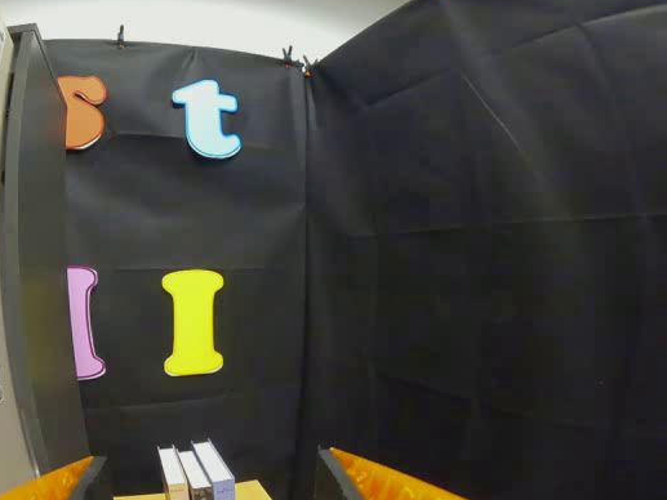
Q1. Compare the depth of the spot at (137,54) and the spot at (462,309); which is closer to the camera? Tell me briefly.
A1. Should be the spot at (462,309).

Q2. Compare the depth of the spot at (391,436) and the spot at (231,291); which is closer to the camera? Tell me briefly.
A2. Should be the spot at (391,436).

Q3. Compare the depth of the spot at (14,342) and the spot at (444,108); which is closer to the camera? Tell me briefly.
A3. Should be the spot at (14,342).

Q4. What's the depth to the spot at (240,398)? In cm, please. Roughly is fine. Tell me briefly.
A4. About 51cm.

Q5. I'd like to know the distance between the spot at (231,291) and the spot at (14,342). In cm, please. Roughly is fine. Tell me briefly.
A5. Around 37cm.

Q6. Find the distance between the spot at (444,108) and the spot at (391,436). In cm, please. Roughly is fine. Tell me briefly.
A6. approx 39cm

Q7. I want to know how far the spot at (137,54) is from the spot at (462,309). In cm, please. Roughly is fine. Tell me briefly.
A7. 55cm

